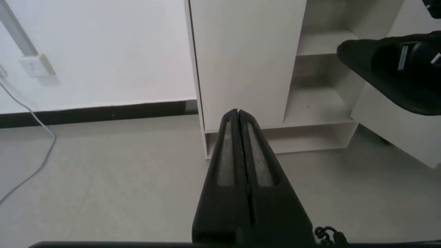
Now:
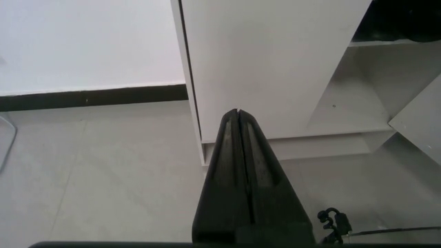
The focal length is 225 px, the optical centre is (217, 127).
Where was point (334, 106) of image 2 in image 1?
[307, 106]
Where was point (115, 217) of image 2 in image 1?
[135, 198]
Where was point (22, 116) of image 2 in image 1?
[61, 128]
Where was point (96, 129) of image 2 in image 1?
[120, 136]
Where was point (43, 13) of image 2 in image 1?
[94, 46]
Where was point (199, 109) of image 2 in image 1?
[203, 101]
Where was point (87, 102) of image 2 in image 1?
[113, 116]
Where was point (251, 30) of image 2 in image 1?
[235, 41]
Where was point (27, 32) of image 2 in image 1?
[80, 60]
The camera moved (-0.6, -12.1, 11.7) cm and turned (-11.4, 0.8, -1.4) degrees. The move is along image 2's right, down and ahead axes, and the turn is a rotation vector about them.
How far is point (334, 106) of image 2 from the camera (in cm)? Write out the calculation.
Same point in image 1: (307, 106)
Lens distortion: small
Corrected for the turn = (307, 106) rotated by (11.4, -0.8, 1.4) degrees = (308, 62)
Parallax in y = 62 - 106 = -44 px
Pixels from centre = 62 - 127 = -65 px
Depth = (focal length × move down - pixels from centre × move ahead) / parallax = (225 × (-12.1) - (-65) × 11.7) / (-44) = (-2722.5 - (-760.5)) / (-44) = -1962 / (-44) = 44.6 cm
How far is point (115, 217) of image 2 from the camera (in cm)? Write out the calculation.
Same point in image 1: (135, 198)
Lens distortion: small
Corrected for the turn = (135, 198) rotated by (11.4, -0.8, 1.4) degrees = (134, 149)
Parallax in y = 149 - 217 = -68 px
Pixels from centre = 149 - 127 = 22 px
Depth = (focal length × move down - pixels from centre × move ahead) / parallax = (225 × (-12.1) - 22 × 11.7) / (-68) = (-2722.5 - 257.4) / (-68) = -2979.9 / (-68) = 43.8 cm
